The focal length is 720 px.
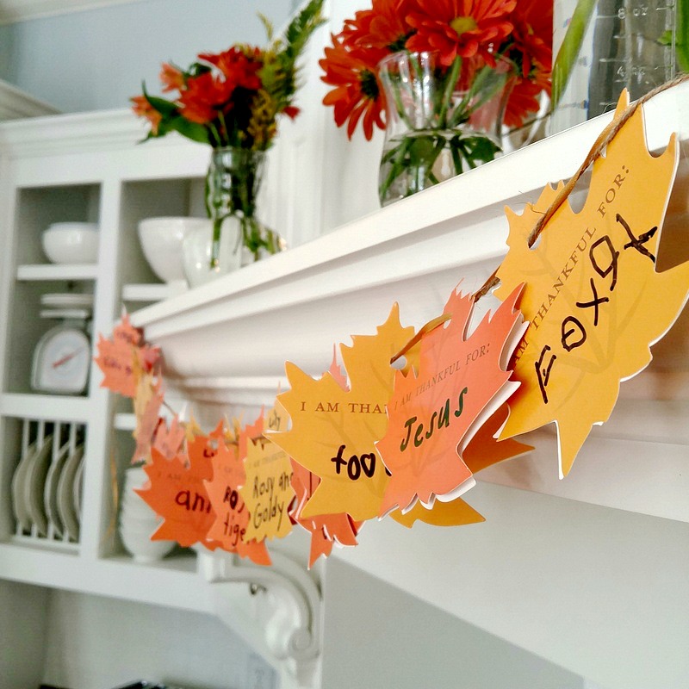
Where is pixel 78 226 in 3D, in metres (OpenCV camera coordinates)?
(-0.71, -0.31, 1.91)

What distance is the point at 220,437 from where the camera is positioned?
657 millimetres

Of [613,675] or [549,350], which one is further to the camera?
[613,675]

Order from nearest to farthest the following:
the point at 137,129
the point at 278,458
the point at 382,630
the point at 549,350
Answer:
1. the point at 549,350
2. the point at 278,458
3. the point at 382,630
4. the point at 137,129

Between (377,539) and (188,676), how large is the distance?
160 centimetres

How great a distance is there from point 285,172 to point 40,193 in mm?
975

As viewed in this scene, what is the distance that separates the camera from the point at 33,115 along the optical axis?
208 centimetres

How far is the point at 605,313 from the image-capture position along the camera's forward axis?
8.2 inches

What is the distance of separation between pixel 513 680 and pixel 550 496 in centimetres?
46

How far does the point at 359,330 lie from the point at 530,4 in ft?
1.07

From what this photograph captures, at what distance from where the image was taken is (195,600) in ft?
5.33

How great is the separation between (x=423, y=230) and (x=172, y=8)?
2.16 metres

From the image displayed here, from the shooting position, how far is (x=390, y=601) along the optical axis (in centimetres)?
78

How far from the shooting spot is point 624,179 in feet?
0.69

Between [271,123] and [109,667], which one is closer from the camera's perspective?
[271,123]

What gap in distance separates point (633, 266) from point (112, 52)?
94.6 inches

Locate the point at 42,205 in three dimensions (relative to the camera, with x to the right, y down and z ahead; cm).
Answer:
(-87, -40, 207)

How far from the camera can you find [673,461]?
25cm

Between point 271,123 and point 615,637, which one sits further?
point 271,123

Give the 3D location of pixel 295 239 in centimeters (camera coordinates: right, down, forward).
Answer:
(-9, -19, 131)

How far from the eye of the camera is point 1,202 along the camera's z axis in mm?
1947

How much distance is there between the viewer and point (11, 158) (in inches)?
77.0

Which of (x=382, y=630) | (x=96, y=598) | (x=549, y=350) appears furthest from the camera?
(x=96, y=598)
